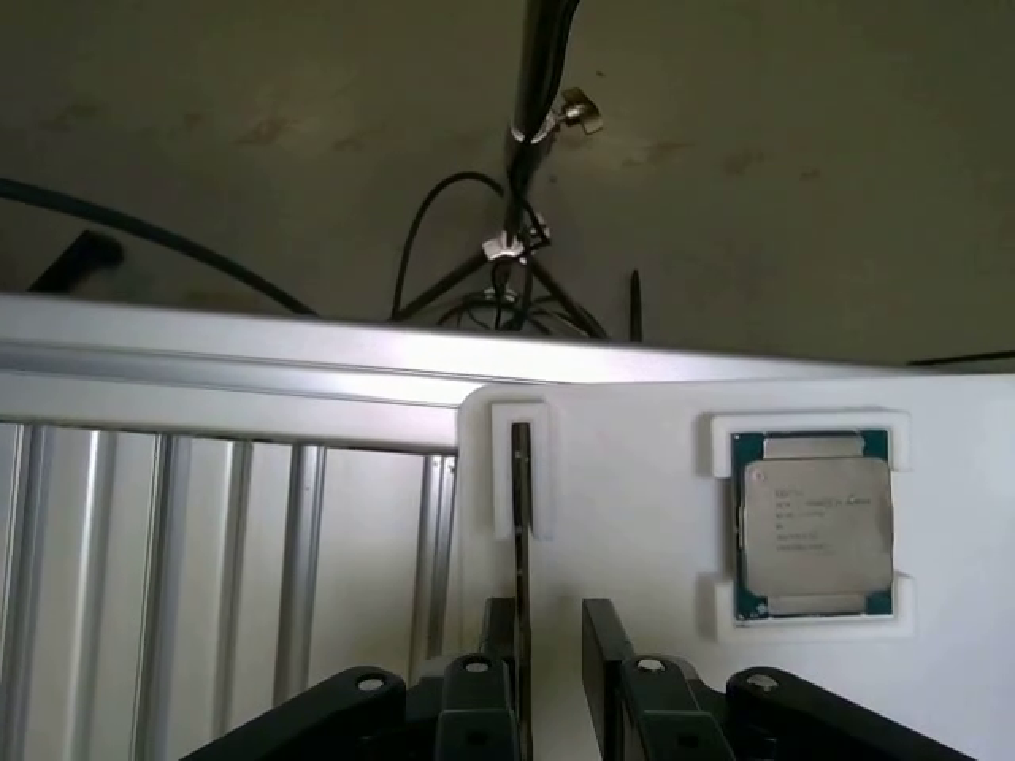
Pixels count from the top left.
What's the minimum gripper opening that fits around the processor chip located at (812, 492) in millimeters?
roughly 43 mm
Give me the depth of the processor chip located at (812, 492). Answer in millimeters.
The depth is 170 mm.
